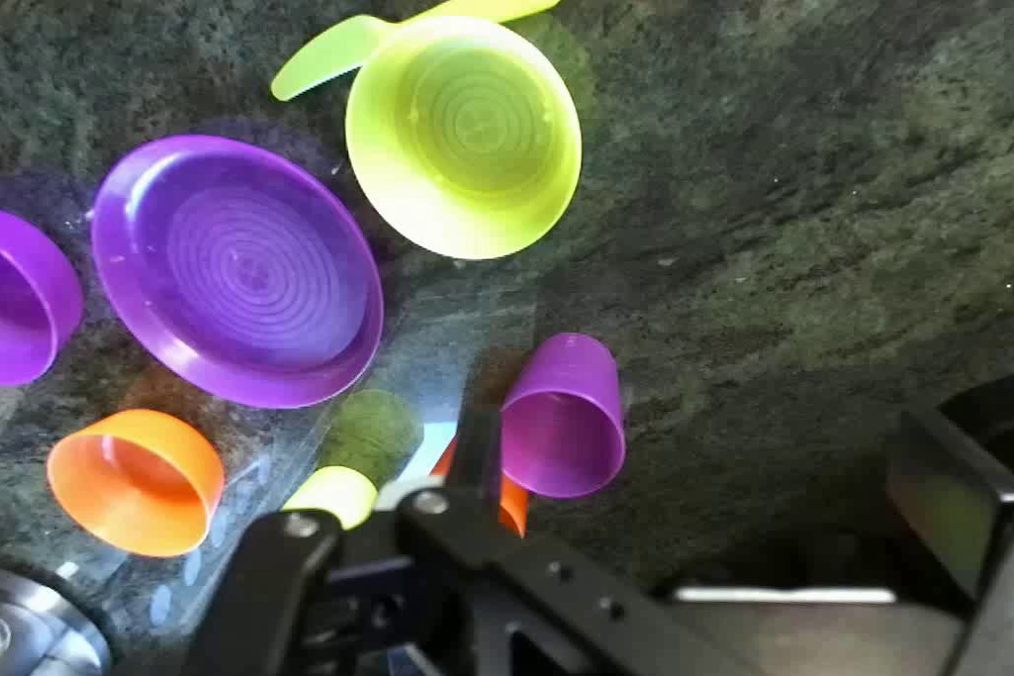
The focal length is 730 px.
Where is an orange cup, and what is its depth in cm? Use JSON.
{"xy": [133, 468], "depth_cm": 57.6}
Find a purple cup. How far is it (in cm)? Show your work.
Location: (564, 458)
Endpoints: (563, 334), (563, 497)
Apparent size = 497 - 334 = 163 px
Physical size: about 9.9 cm
Distance from the camera = focal length * physical size / apparent size = 730 * 9.9 / 163 = 44.3 cm
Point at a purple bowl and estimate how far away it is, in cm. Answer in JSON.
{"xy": [230, 245], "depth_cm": 45.8}
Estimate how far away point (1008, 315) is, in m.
0.42
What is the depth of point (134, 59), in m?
0.41
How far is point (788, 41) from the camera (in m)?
0.36
